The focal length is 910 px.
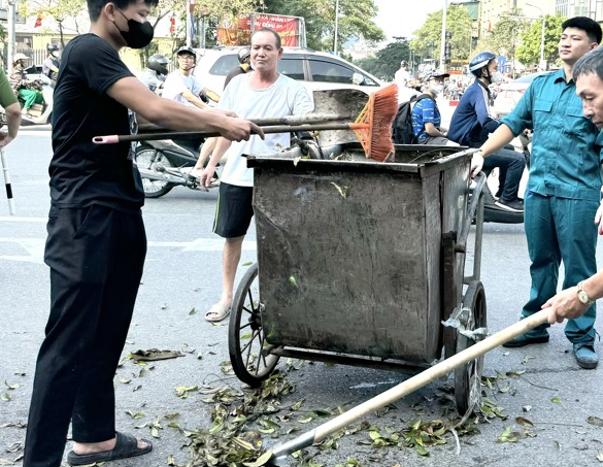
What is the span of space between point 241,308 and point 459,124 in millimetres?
4425

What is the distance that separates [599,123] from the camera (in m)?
2.91

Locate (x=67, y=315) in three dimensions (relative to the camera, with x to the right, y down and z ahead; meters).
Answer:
(-0.86, 0.30, 3.48)

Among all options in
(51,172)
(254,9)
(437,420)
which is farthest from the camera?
(254,9)

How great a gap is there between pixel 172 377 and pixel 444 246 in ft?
5.63

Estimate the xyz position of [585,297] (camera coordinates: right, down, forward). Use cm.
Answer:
(92, 21, 290)

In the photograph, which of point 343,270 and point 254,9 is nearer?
point 343,270

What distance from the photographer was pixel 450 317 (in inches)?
165

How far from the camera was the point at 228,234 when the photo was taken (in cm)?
579

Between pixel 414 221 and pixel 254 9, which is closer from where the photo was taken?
pixel 414 221

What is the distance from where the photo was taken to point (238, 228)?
5.76 metres

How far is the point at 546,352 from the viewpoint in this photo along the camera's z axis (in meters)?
5.37

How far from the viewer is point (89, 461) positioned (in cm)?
386

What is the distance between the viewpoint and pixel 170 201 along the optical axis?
11.0 meters

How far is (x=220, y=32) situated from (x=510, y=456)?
47532 mm

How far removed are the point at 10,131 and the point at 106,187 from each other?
3.54 metres

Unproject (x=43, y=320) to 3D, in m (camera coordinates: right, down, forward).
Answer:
(-1.67, 0.56, 6.12)

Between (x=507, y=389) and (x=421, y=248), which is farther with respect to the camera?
(x=507, y=389)

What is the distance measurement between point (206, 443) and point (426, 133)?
19.1 feet

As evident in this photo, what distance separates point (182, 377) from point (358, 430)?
119 cm

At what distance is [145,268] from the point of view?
7.60 m

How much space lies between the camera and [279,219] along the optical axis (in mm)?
4137

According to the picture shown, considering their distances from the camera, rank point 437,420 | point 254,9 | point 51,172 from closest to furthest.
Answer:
1. point 51,172
2. point 437,420
3. point 254,9
